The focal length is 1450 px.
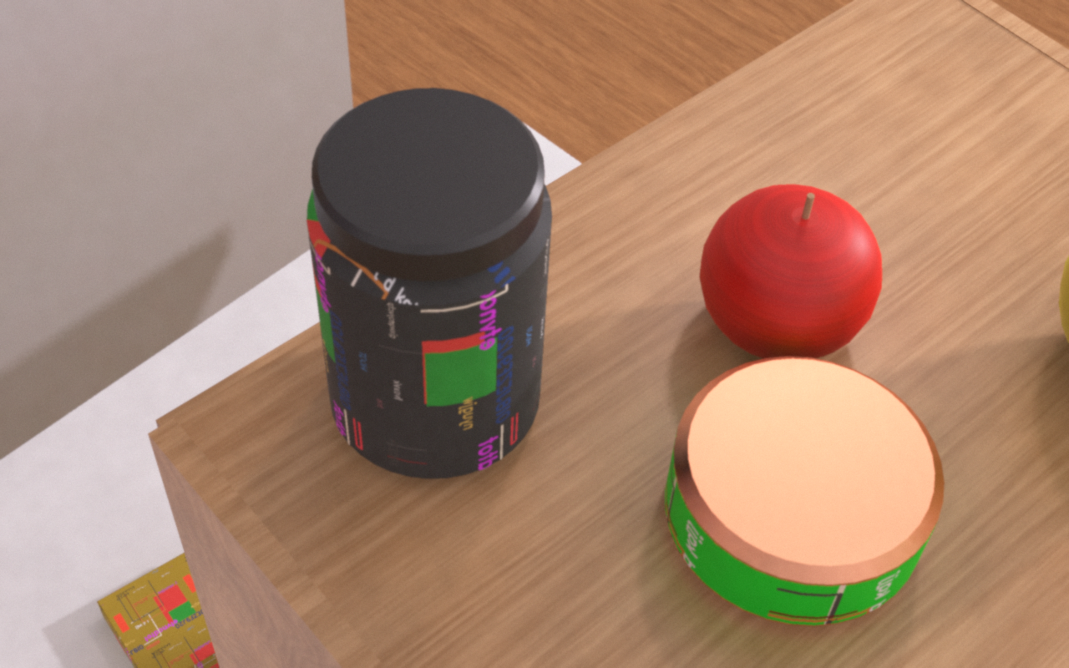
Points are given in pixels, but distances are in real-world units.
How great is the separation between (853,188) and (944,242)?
0.139ft

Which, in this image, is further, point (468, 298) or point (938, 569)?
point (938, 569)

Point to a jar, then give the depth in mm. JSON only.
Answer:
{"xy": [431, 279], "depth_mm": 402}

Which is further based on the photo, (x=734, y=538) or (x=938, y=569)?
(x=938, y=569)

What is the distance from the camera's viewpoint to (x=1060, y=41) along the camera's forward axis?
2.775 m

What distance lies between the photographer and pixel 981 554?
47.4 centimetres

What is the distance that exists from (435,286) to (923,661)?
0.631ft

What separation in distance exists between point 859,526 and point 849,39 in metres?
0.271

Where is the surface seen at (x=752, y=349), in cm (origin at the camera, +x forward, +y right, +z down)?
(49.9, 7.5, 0.5)

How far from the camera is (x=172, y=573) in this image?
0.997m

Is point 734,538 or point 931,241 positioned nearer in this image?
point 734,538

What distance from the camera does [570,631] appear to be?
1.481 ft

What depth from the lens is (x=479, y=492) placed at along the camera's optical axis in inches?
18.96

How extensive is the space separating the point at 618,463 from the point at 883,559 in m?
0.098

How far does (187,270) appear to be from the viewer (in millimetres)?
1511

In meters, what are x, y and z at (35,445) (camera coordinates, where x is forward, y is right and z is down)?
(1.085, -0.373, 0.083)

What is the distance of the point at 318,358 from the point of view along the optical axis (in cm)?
51.3

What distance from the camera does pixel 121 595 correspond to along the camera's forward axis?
985 mm

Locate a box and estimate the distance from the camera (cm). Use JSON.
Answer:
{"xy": [160, 619], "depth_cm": 97.5}
